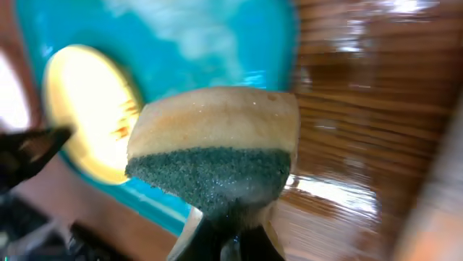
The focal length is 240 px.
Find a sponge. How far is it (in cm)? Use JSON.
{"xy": [211, 148], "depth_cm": 7.5}
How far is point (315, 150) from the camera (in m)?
0.196
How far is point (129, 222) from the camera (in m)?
0.411
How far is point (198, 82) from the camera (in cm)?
23.1
